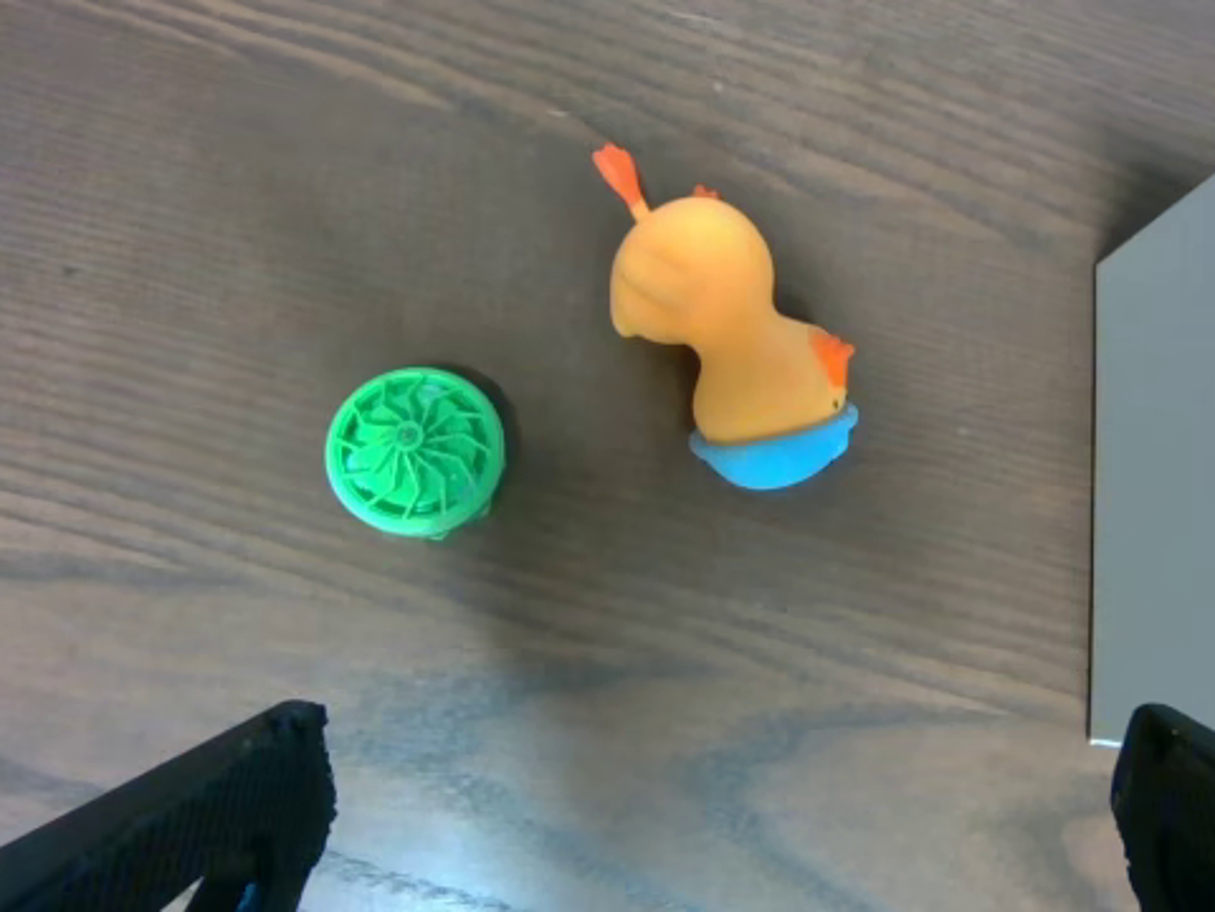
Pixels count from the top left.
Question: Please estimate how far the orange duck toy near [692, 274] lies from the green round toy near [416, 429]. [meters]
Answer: 0.095 meters.

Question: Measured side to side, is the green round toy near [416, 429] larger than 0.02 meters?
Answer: Yes.

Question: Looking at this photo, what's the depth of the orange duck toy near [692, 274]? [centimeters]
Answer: 25.1 centimeters.

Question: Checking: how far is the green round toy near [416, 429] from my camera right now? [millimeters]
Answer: 244 millimeters.

